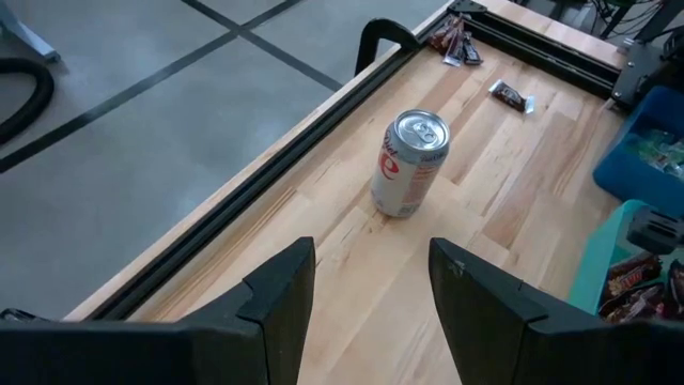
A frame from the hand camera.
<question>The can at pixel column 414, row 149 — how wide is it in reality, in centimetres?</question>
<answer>About 6.0 cm.</answer>
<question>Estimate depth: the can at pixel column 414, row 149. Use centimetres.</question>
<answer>Around 32.3 cm.</answer>
